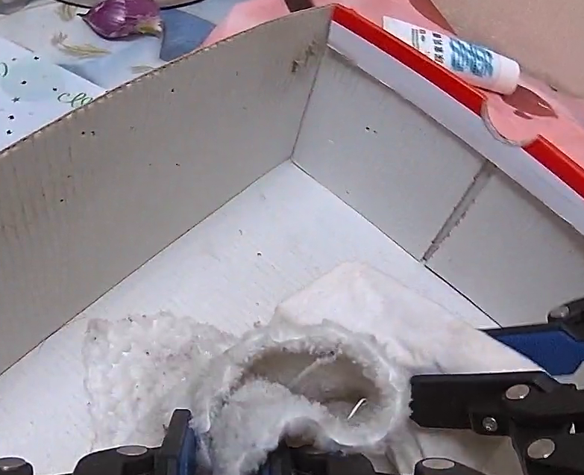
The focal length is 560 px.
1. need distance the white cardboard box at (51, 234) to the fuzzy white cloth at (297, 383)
approx 102 mm
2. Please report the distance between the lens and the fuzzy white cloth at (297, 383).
It's 132 mm away.
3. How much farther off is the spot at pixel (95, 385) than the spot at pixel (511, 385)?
Close to 65 mm.
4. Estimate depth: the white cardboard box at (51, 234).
Its depth is about 178 mm.
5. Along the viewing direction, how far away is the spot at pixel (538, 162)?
Roughly 220 mm.
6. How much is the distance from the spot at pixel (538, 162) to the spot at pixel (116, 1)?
I'd say 289 mm.
